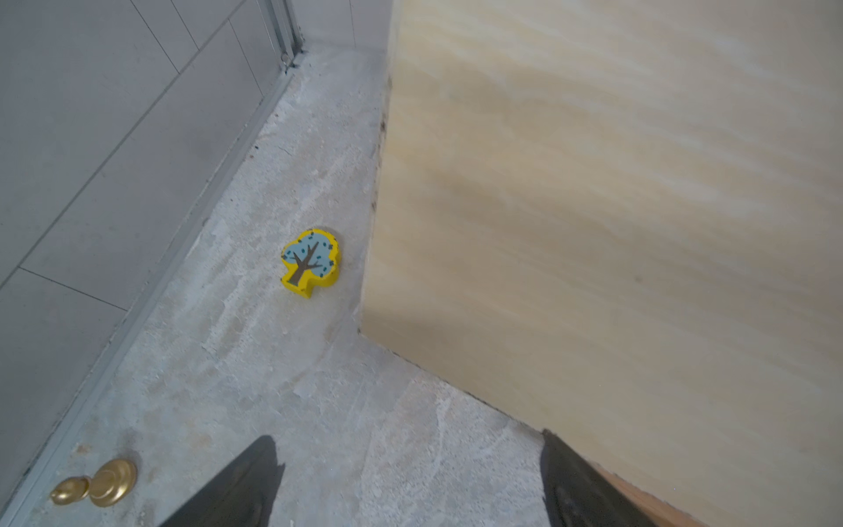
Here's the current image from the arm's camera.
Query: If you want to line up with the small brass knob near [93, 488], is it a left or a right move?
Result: Left, no doubt.
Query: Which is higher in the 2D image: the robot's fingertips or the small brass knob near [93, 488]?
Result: In the 2D image, the robot's fingertips appear higher than the small brass knob near [93, 488].
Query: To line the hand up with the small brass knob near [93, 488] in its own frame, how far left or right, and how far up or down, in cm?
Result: Shift 20.8 cm left and 11.5 cm down.
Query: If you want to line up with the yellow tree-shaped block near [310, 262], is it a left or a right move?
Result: Left, no doubt.
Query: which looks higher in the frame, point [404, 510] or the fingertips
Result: The fingertips are higher in the frame.
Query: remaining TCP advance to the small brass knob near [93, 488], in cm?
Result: 5.1 cm or so.
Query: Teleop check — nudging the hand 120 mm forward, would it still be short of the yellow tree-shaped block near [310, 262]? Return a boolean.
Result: true
